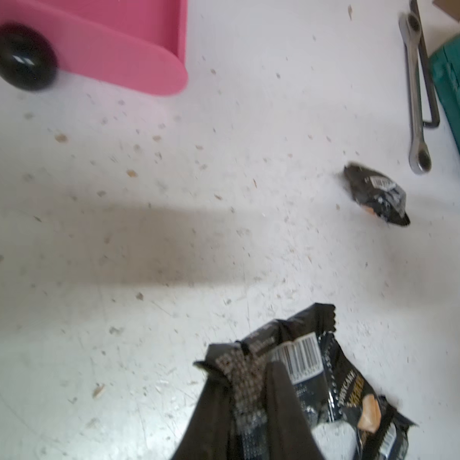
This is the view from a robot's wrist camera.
(1) Range to the black cookie packet near (378, 194)?
Solution: 25.1 cm
(2) What is the true length of the black cookie packet near (378, 194), not its size in pixels?
Solution: 7.2 cm
